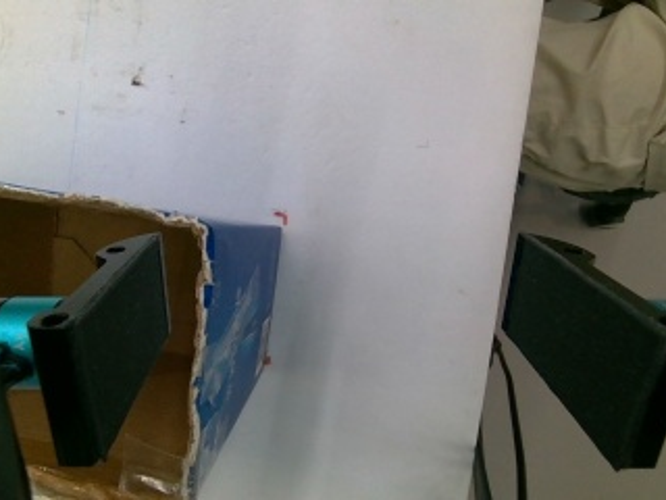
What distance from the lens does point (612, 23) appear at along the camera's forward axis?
0.42 m

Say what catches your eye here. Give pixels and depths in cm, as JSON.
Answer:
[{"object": "box", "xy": [236, 313], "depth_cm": 18.0}]

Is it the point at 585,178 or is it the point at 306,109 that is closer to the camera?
the point at 306,109

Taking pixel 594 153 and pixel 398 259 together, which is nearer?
pixel 398 259

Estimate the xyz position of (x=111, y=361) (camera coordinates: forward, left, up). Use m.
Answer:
(0.076, 0.039, -0.019)

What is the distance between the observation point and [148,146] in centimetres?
29.9

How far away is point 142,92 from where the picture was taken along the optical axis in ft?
0.98

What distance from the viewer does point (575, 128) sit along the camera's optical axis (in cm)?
42.1

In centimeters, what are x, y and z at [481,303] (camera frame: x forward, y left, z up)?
(29.8, -9.5, -3.4)

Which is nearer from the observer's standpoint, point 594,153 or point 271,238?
point 271,238

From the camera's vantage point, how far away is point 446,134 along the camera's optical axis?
295mm

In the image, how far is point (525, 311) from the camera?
0.11 m

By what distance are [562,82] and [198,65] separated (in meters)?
0.31

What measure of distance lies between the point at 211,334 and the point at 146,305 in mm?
56

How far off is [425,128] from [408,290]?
105mm

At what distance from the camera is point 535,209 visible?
102.0cm

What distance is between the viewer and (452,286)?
0.977 feet

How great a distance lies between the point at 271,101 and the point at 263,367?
0.584 feet
